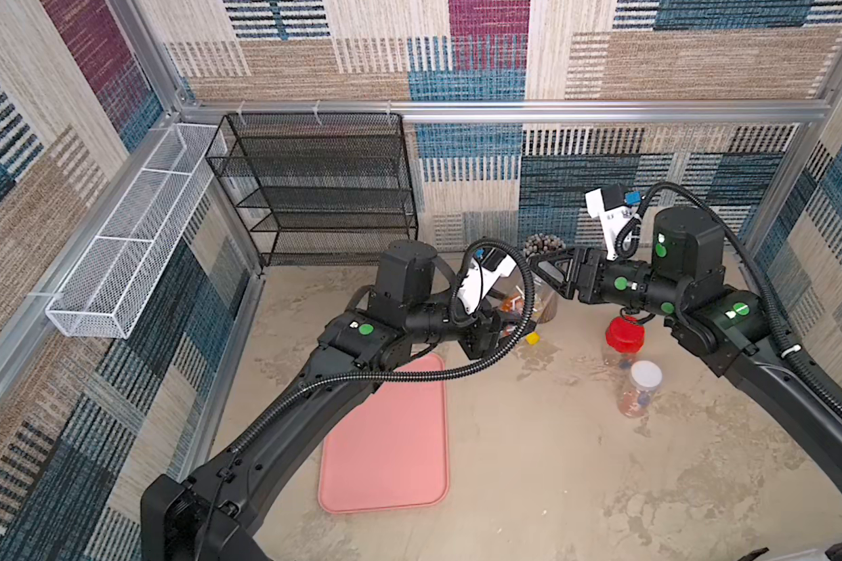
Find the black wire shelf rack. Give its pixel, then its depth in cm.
(305, 186), 111.5 cm
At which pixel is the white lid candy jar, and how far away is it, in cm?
(635, 402), 93.8 cm
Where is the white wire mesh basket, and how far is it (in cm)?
(105, 297), 71.3 cm
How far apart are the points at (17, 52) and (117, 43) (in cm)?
21.0
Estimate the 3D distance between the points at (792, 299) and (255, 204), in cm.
119.9
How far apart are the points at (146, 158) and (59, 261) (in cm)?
24.0
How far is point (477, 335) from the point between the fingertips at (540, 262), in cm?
13.7
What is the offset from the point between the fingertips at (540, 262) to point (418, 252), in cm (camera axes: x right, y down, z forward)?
-15.0, -0.3, -10.1
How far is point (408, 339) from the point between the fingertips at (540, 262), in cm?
21.8
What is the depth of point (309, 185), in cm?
111.8
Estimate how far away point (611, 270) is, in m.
0.61
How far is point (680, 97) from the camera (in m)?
0.97
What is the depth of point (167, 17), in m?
0.84
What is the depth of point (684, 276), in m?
0.54
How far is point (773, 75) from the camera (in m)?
0.94
